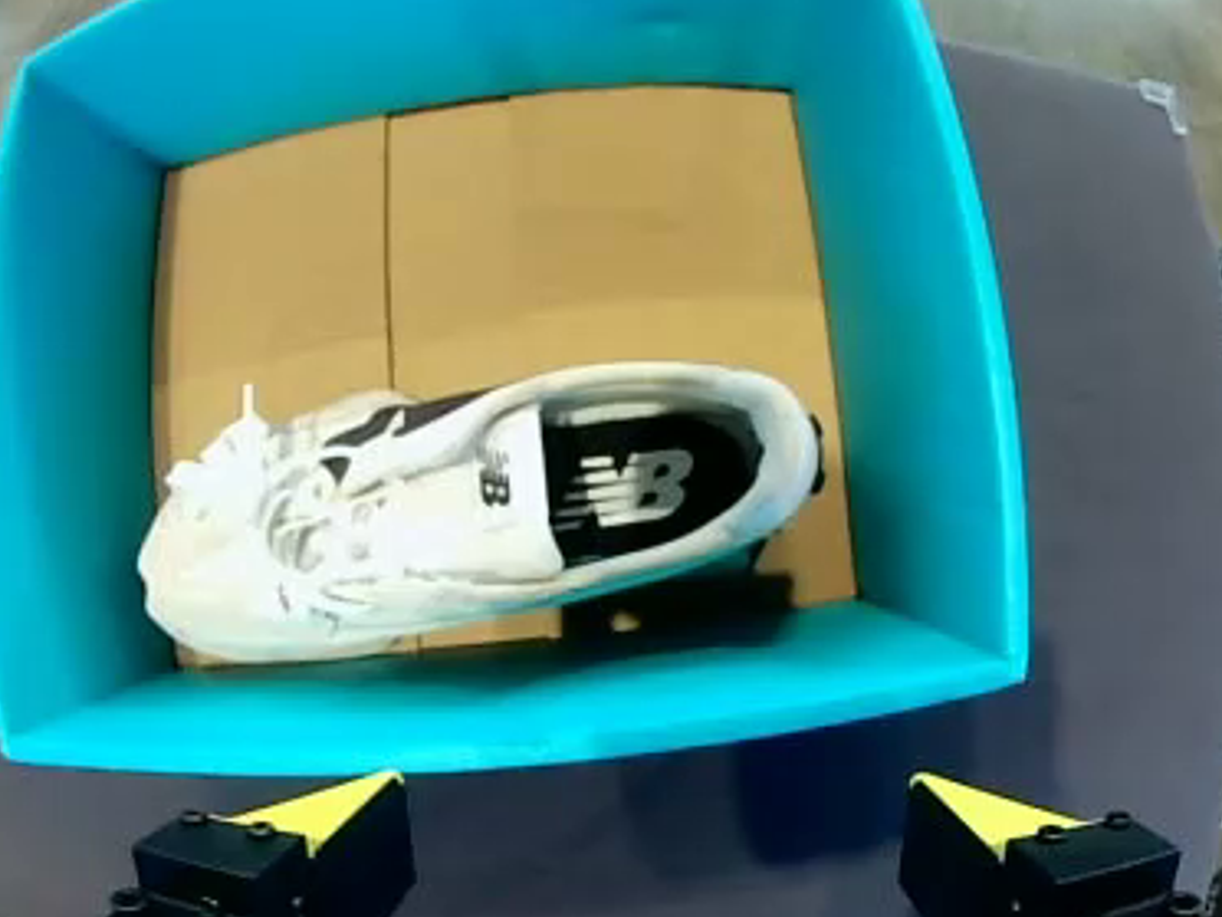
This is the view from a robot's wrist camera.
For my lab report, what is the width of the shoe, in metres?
Approx. 0.070 meters.

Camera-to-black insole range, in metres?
Approx. 0.267 meters.

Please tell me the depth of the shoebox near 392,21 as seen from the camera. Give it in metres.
Approx. 0.223 meters.

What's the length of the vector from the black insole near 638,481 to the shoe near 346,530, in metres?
Approx. 0.111 meters.

